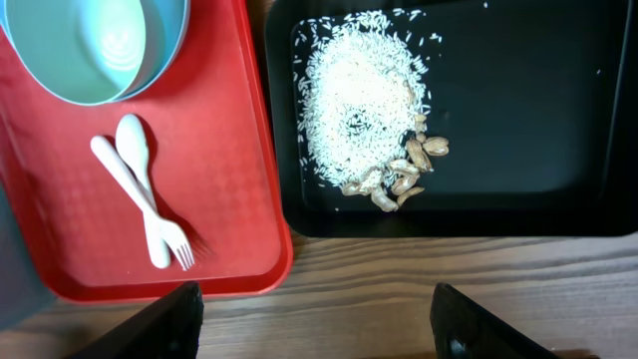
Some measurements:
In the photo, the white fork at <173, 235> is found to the left of the gripper.
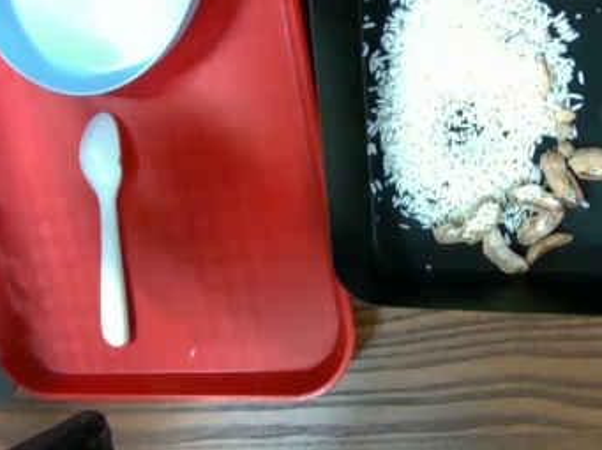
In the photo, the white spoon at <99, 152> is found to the left of the gripper.
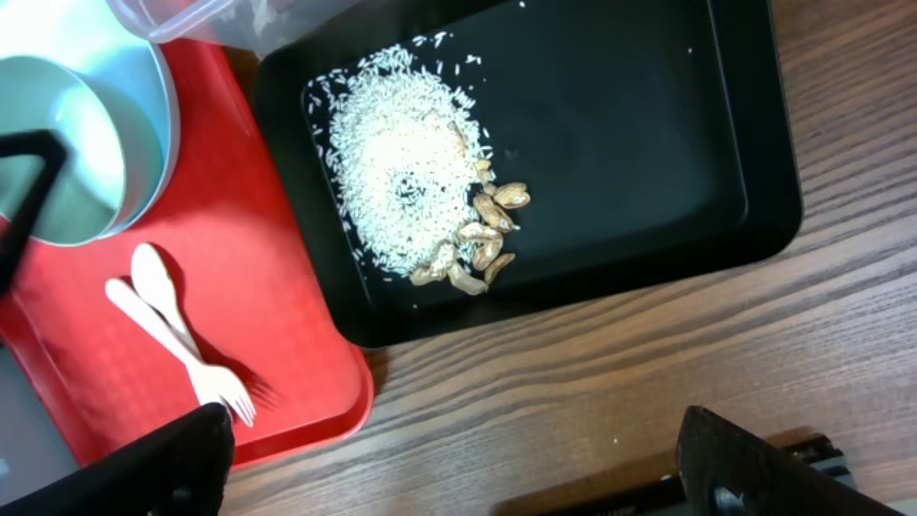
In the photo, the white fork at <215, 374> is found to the left of the gripper.
